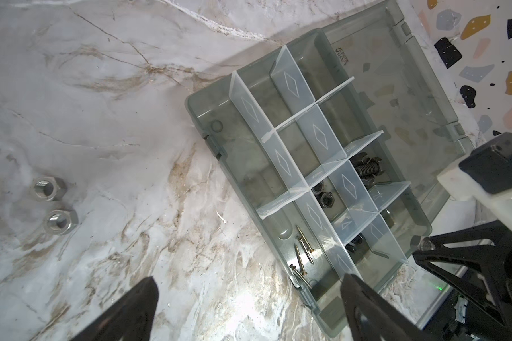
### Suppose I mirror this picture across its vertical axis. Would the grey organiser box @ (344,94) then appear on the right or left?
left

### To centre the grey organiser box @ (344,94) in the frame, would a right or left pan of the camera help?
right

